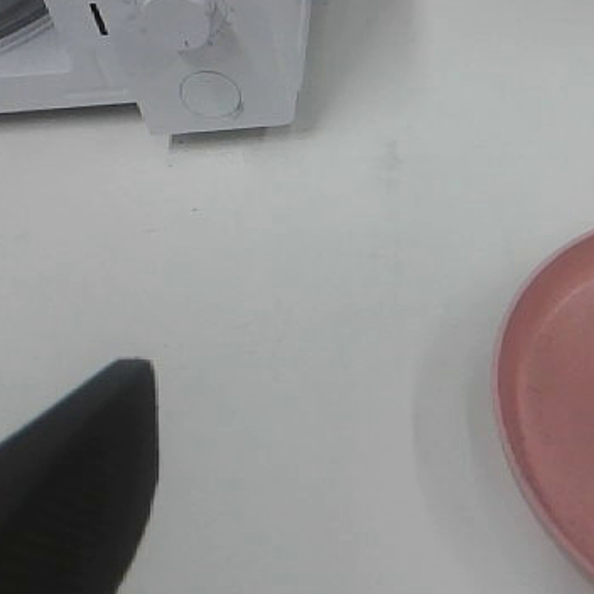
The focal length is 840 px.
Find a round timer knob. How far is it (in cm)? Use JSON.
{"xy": [179, 7], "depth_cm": 43.8}
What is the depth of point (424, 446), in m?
0.385
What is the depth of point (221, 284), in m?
0.460
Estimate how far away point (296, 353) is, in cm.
42.6
